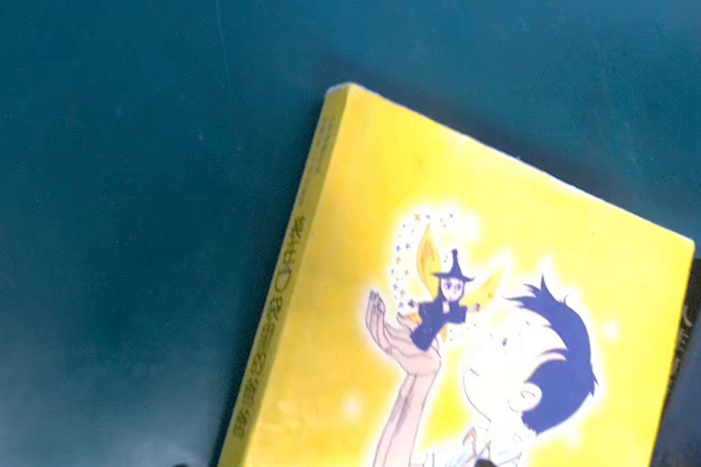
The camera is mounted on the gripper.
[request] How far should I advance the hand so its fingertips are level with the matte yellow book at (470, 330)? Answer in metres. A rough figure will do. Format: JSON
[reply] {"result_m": 0.05}
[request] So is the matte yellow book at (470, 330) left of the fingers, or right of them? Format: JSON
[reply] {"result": "right"}
